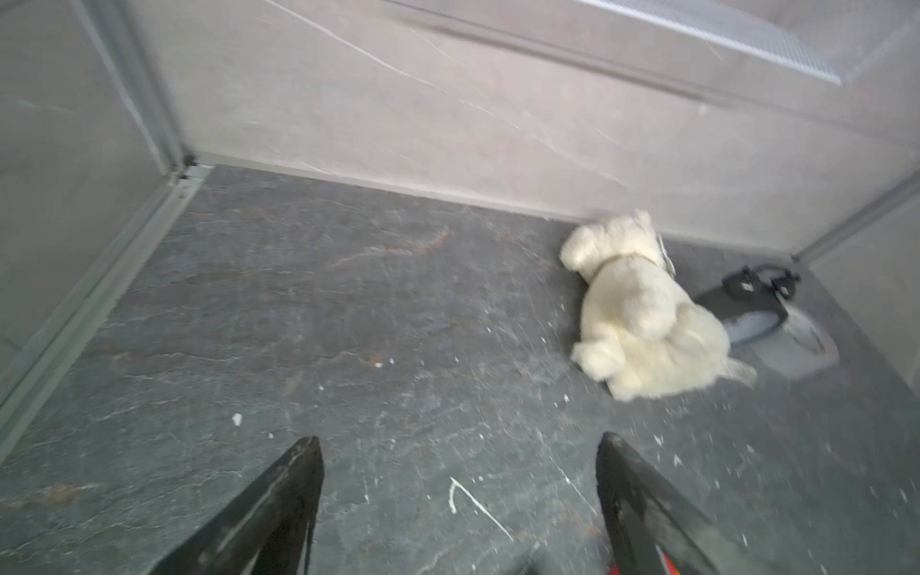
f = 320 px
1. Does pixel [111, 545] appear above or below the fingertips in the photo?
below
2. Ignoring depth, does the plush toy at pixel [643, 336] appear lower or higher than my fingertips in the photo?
higher
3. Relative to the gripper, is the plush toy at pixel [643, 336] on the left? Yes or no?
no
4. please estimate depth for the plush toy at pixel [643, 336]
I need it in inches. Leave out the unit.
12.7
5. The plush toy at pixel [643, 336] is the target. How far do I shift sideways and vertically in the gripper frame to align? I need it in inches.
7.3 right, 4.3 down
